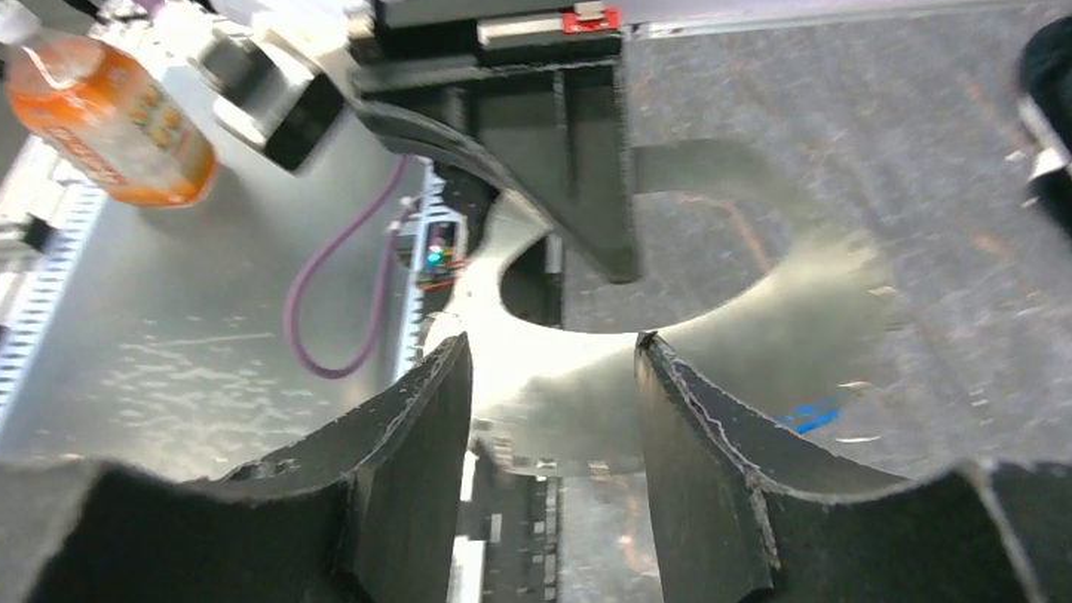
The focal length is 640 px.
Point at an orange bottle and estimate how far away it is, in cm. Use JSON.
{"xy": [88, 98], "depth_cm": 49.6}
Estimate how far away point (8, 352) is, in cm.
55.8
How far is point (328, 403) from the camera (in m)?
0.50
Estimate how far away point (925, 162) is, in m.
0.54
